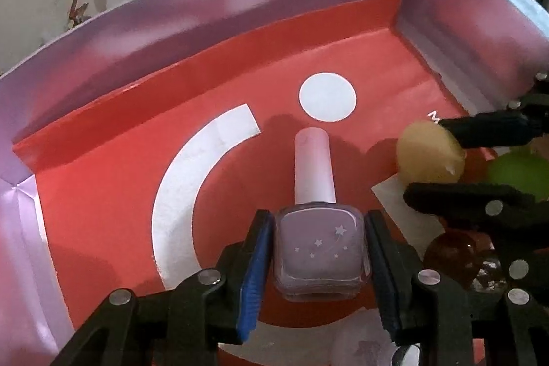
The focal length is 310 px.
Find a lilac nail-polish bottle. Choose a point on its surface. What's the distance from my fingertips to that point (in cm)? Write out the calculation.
Where the fingertips would meet: pixel (316, 220), depth ≈ 13.1 cm
Lilac nail-polish bottle: pixel (320, 261), depth ≈ 10.1 cm
Ahead = object depth - fingertip depth = 10.1 - 13.1 = -3.0 cm
Right of the fingertips ≈ 0.2 cm
Down from the fingertips ≈ 0.7 cm
Distance = sqrt(ahead^2 + right^2 + down^2) = sqrt((-3.0)^2 + 0.2^2 + 0.7^2) = 3.1 cm
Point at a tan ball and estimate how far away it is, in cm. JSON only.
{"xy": [430, 154], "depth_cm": 14.1}
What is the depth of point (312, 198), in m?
0.12
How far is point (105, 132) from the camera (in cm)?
13.3
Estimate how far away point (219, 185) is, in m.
0.14
